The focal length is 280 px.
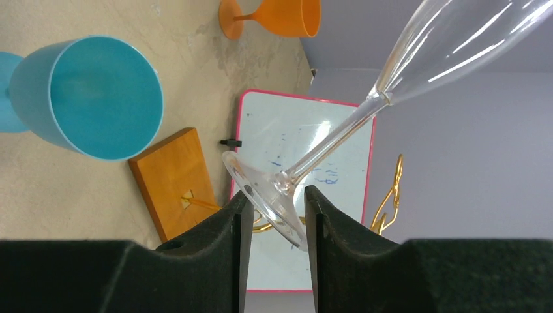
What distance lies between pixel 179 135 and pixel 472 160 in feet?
2.26

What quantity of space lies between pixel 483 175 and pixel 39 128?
2.699 ft

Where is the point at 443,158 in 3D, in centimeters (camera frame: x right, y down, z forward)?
(41.7, -0.6, 72.7)

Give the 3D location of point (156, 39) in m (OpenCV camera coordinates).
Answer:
(-0.179, -0.175, 0.404)

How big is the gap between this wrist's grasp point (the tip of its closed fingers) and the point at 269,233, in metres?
0.47

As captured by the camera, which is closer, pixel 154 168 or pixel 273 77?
pixel 154 168

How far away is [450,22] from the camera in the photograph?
13.2 cm

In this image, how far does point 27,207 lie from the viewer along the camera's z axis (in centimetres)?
29.5

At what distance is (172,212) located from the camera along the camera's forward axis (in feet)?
1.47

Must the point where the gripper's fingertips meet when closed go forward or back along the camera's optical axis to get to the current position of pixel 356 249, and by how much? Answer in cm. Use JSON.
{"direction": "back", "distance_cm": 8.2}

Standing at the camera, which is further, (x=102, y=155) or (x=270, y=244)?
(x=270, y=244)

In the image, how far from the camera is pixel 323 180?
609mm

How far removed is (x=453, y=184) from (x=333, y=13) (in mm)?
537

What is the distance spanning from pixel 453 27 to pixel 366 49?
76.6cm

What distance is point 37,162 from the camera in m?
0.30

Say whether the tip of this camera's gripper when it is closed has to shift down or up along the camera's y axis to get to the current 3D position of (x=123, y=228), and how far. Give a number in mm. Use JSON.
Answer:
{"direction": "down", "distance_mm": 80}

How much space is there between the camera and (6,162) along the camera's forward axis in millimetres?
275

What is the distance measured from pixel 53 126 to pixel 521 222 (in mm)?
824

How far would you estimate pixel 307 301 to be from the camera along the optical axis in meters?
0.67

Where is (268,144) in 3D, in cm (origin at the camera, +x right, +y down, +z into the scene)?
(-2.7, -3.4, 58.0)

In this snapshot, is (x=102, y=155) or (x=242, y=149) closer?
(x=102, y=155)

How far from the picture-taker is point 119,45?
0.652ft

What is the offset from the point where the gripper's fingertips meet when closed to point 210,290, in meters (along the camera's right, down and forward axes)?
(-0.013, 0.011, -0.093)

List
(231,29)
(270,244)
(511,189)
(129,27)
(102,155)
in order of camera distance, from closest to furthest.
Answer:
(102,155)
(129,27)
(231,29)
(270,244)
(511,189)

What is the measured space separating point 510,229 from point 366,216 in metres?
0.31

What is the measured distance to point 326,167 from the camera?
60.8 cm

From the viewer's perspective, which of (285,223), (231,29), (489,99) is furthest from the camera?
(489,99)
